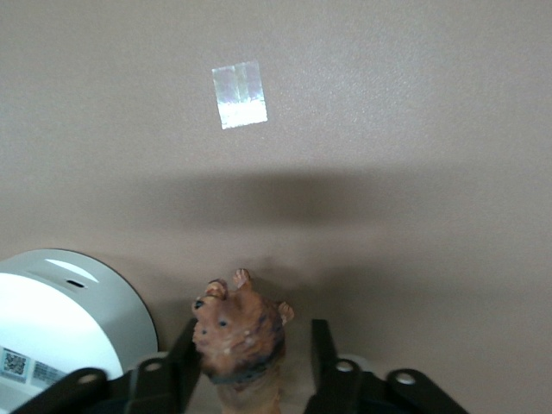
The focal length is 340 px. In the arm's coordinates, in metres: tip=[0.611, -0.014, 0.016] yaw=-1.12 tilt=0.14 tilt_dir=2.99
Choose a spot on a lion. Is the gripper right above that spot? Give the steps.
Lion: pixel (239, 331)
Spot straight below the gripper: (257, 337)
Offset right in the image ≈ 0.001 m
Offset up in the image ≈ 0.029 m
Image right, in the arm's axes = (cos(yaw), sin(yaw)) = (cos(-1.12), sin(-1.12)) = (0.436, -0.900)
Image up, in the arm's axes = (-sin(yaw), cos(yaw)) = (0.900, 0.436)
Move = offset right * image right + offset up * image up = 0.001 * (0.436, -0.900) + 0.029 * (0.900, 0.436) = (0.027, 0.012) m
New position = tip + move = (0.611, -0.014) + (0.027, 0.012) = (0.638, -0.002) m
Distance to move = sqrt(0.027^2 + 0.012^2) = 0.030 m
Lined up (within 0.02 m)? 0.030 >= 0.02, so no
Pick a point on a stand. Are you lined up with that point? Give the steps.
Stand: pixel (70, 319)
Spot straight below the gripper: (257, 337)
Offset right in the image ≈ -0.088 m
Offset up in the image ≈ 0.014 m
Image right, in the arm's axes = (cos(yaw), sin(yaw)) = (cos(-1.12), sin(-1.12)) = (0.436, -0.900)
Image up, in the arm's axes = (-sin(yaw), cos(yaw)) = (0.900, 0.436)
Move = offset right * image right + offset up * image up = -0.088 * (0.436, -0.900) + 0.014 * (0.900, 0.436) = (-0.026, 0.085) m
New position = tip + move = (0.611, -0.014) + (-0.026, 0.085) = (0.585, 0.071) m
Distance to move = sqrt((-0.026)^2 + 0.085^2) = 0.089 m
Lined up (within 0.02 m)? 0.089 >= 0.02, so no
